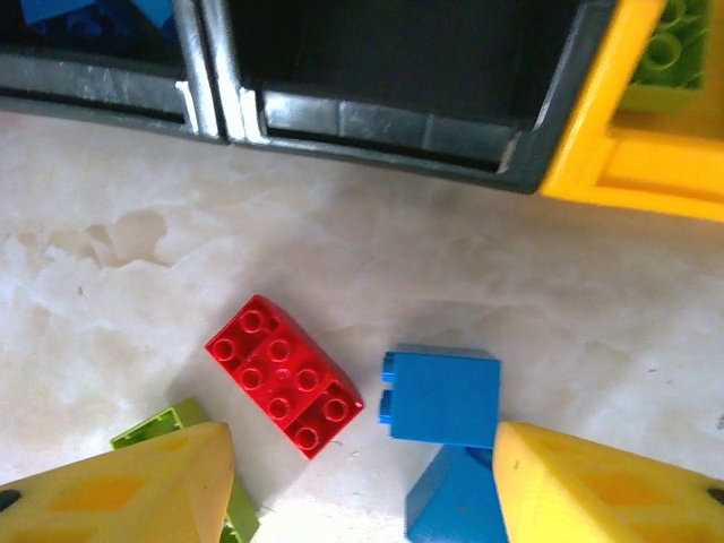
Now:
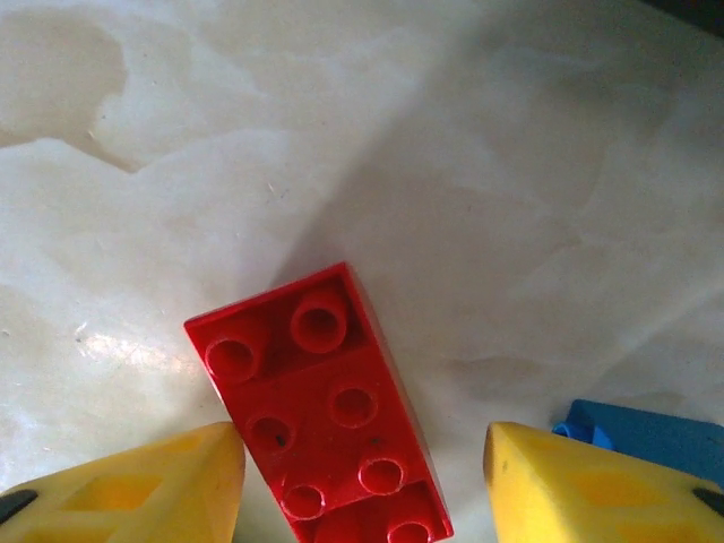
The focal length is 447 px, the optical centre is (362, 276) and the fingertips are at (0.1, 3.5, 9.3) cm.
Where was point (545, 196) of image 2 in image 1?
[351, 240]
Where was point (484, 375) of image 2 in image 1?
[347, 336]
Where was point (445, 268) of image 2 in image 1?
[313, 283]
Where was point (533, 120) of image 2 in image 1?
[336, 208]
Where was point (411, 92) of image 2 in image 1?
[282, 210]
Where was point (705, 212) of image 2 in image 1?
[433, 232]
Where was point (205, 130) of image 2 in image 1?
[199, 243]
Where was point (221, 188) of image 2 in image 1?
[207, 266]
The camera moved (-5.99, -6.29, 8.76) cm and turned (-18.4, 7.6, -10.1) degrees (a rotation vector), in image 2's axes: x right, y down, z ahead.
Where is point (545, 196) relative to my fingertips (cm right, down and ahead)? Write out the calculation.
Match in image 1: (351, 240)
Lens distortion: small
With the camera's turn undone = (351, 240) rotated by (18.4, -7.6, 10.1) degrees = (308, 78)
Parallax in x = 308 - 545 = -237 px
Pixels from centre = 308 - 362 = -54 px
Depth = (focal length * move right - pixels from centre * move ahead) / parallax = (447 * (-5.99) - (-54) * 8.76) / (-237) = (-2677.53 - (-473.04)) / (-237) = -2204.49 / (-237) = 9.3 cm
Right of the camera = (x - centre x) * depth / focal length = (545 - 362) * 9.3 / 447 = 3.8 cm
Down from the camera = (y - centre y) * depth / focal length = (196 - 276) * 9.3 / 447 = -1.7 cm
From the fingertips = (right, down, depth) - fingertips = (3.8, -1.7, 9.3) - (0.1, 3.5, 9.3) = (3.7, -5.2, 0.0) cm
If I closed now, would that point be between the fingertips? no
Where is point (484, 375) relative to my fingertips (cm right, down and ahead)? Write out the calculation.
Match in image 1: (347, 336)
Lens distortion: small
With the camera's turn undone = (347, 336) rotated by (18.4, -7.6, 10.1) degrees = (289, 182)
Parallax in x = 289 - 484 = -195 px
Pixels from centre = 289 - 362 = -73 px
Depth = (focal length * move right - pixels from centre * move ahead) / parallax = (447 * (-5.99) - (-73) * 8.76) / (-195) = (-2677.53 - (-639.48)) / (-195) = -2038.05 / (-195) = 10.5 cm
Right of the camera = (x - centre x) * depth / focal length = (484 - 362) * 10.5 / 447 = 2.9 cm
Down from the camera = (y - centre y) * depth / focal length = (375 - 276) * 10.5 / 447 = 2.3 cm
From the fingertips = (right, down, depth) - fingertips = (2.9, 2.3, 10.5) - (0.1, 3.5, 9.3) = (2.8, -1.2, 1.2) cm
If I closed now, would that point be between the fingertips? no
